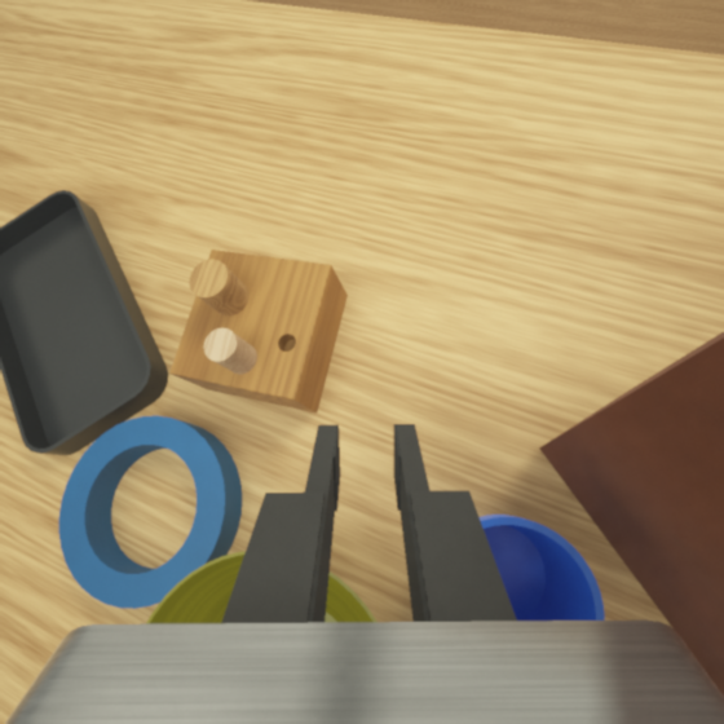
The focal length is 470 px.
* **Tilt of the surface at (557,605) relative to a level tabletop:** 86 degrees
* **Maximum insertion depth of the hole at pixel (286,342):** 0.01 metres
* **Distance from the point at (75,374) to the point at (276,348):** 0.18 metres
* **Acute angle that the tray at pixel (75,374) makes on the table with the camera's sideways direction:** 59 degrees
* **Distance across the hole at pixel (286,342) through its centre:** 0.01 metres
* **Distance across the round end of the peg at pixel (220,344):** 0.02 metres
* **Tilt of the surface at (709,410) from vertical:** 0 degrees
